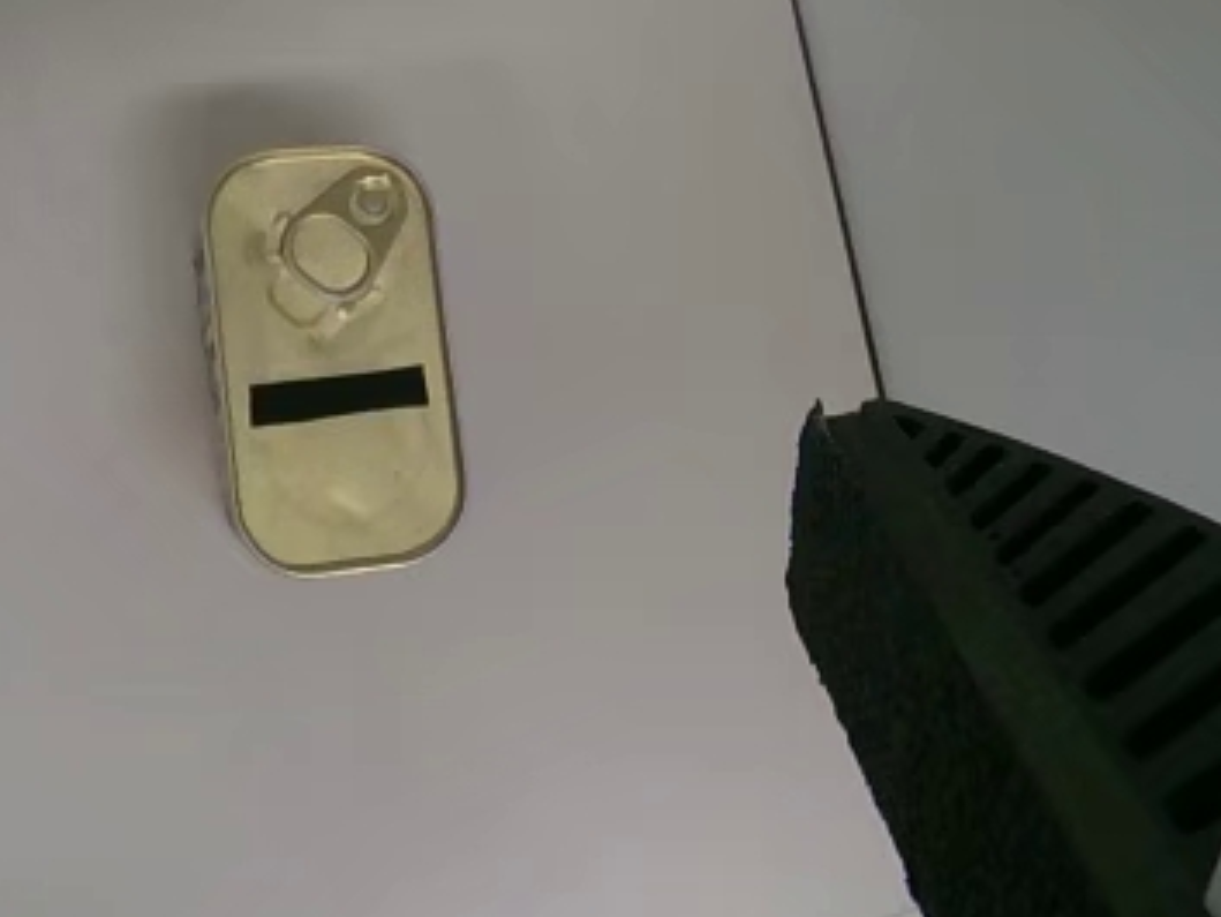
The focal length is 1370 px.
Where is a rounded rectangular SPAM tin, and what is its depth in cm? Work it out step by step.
Pixel: (337, 465)
Endpoints: (303, 145), (354, 571)
Size in pixels = √((354 - 303)² + (571 - 145)²) = 429 px
True size ≈ 10.2 cm
Distance from the camera = focal length · true size / size in pixels = 1370 · 10.2 / 429 = 32.6 cm
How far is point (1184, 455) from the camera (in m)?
0.309
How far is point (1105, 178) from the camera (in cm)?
31.7
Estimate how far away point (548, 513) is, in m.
0.381
